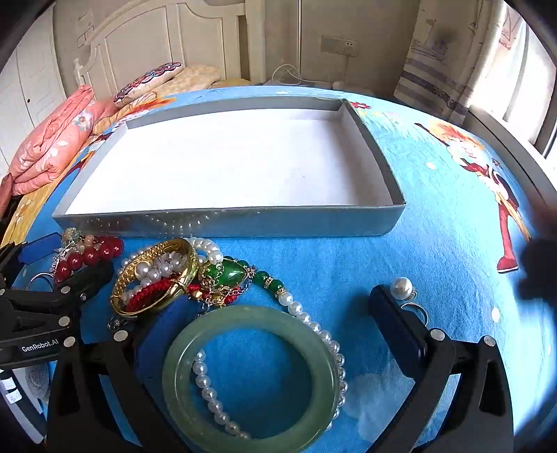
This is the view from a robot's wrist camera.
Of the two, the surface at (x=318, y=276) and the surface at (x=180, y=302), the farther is the surface at (x=318, y=276).
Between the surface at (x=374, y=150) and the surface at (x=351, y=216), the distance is 75 mm.
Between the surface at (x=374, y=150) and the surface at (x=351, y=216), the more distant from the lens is the surface at (x=374, y=150).
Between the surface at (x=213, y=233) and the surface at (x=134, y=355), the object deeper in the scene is the surface at (x=213, y=233).
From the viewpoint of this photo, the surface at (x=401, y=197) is 116 mm away.
